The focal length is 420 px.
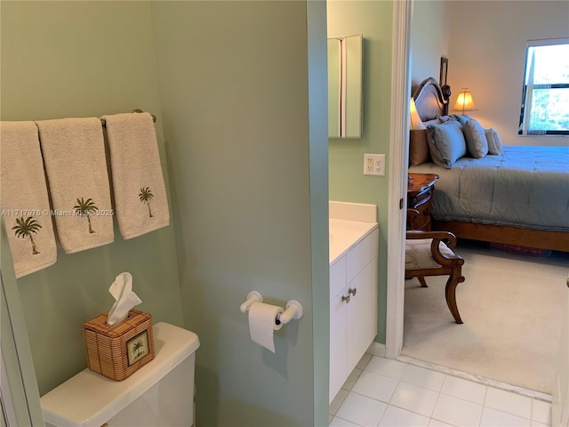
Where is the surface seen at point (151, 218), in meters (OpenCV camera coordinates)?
(-0.43, 0.02, 1.34)

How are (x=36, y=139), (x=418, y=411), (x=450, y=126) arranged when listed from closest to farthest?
1. (x=36, y=139)
2. (x=418, y=411)
3. (x=450, y=126)

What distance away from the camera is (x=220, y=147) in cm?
137

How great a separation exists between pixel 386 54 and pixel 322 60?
903 mm

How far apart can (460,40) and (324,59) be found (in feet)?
19.7

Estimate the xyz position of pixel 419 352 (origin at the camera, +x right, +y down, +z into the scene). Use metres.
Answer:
(0.77, 0.80, 2.40)

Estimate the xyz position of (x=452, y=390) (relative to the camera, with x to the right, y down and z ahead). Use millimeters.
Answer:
(833, 877, 2078)

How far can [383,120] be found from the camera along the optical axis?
207cm

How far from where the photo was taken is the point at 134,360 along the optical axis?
1227 mm

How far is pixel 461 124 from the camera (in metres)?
4.63

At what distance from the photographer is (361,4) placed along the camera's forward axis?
2010mm

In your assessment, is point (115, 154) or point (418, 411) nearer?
point (115, 154)

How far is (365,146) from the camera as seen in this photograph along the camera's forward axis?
2.15m

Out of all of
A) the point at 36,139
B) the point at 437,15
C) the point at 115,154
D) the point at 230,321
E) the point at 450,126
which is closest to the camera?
the point at 36,139

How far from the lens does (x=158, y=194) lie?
4.44 feet

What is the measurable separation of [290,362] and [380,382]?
939 millimetres

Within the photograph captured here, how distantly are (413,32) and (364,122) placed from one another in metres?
3.13

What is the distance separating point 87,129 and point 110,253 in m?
0.41

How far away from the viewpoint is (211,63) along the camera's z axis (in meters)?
1.33

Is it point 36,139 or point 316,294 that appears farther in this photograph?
point 316,294

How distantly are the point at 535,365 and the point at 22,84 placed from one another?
2.60 meters

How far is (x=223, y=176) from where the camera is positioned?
54.9 inches

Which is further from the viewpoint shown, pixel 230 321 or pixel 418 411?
pixel 418 411
